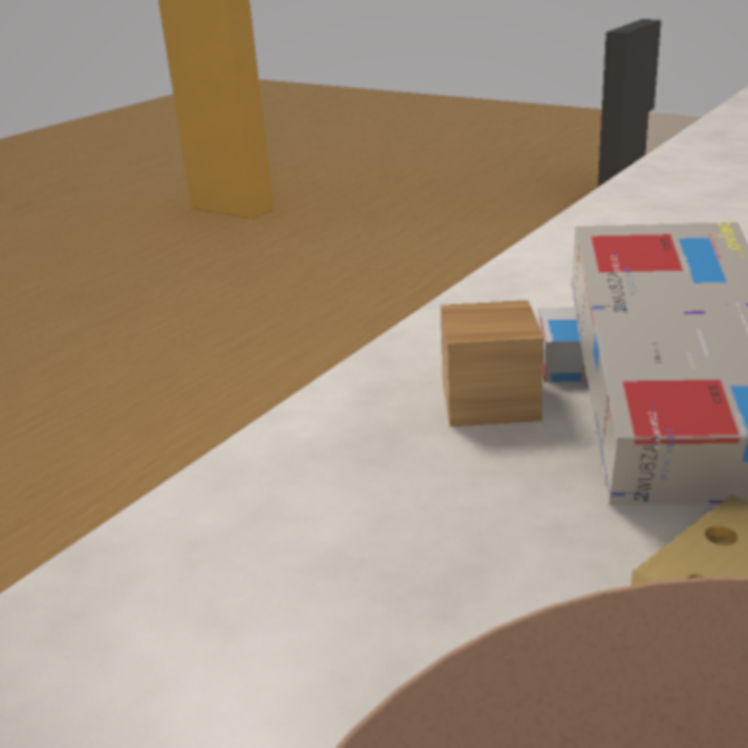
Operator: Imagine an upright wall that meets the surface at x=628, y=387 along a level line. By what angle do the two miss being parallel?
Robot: About 78°.
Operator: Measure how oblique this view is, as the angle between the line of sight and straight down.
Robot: About 62°.
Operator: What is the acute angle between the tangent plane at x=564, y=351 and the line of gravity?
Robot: About 0°.
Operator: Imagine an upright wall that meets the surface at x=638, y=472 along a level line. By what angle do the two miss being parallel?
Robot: About 12°.
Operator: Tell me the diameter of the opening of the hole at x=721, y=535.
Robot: About 1.1cm.
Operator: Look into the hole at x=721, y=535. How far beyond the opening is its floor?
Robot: About 0.5cm.
